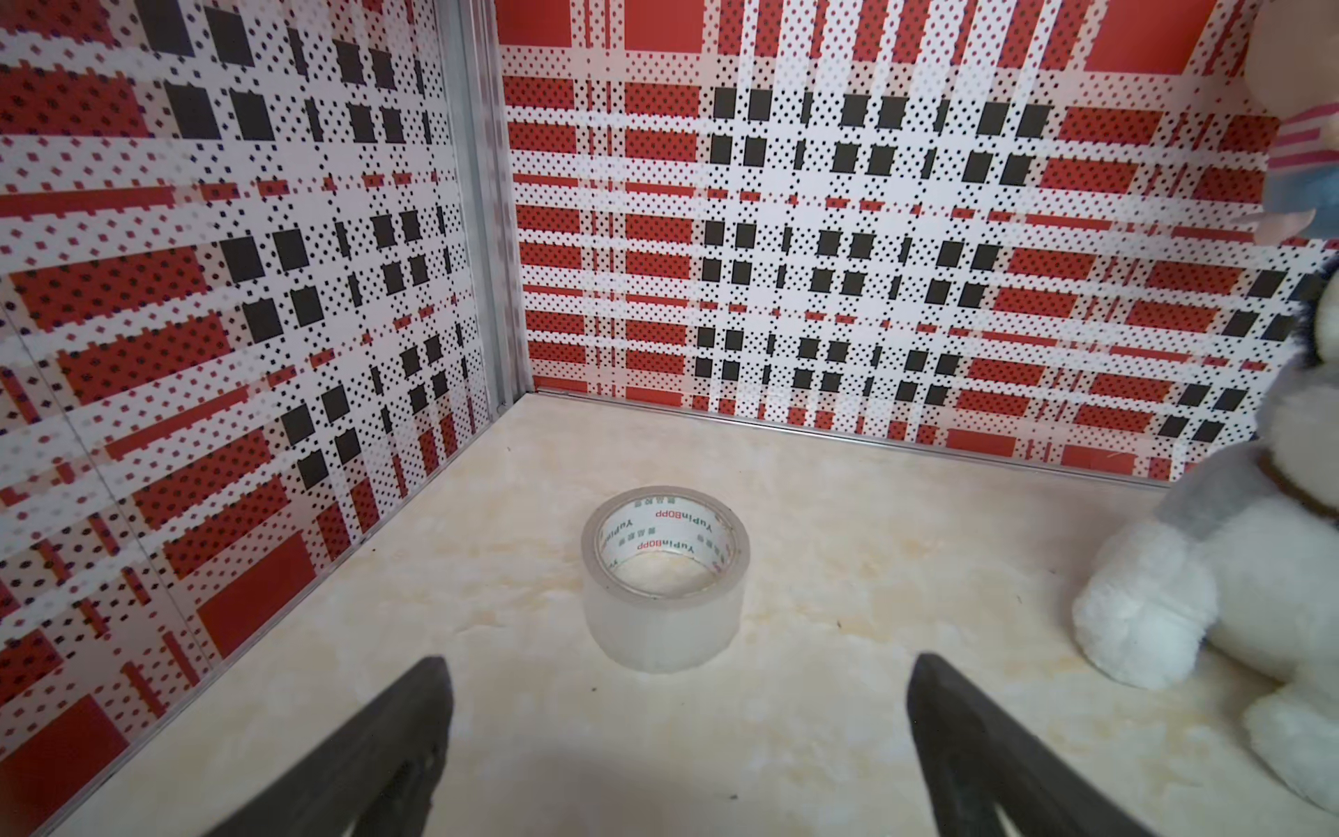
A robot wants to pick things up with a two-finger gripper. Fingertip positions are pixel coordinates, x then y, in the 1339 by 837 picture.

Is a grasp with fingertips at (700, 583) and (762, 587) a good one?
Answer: Yes

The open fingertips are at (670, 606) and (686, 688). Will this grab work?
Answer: Yes

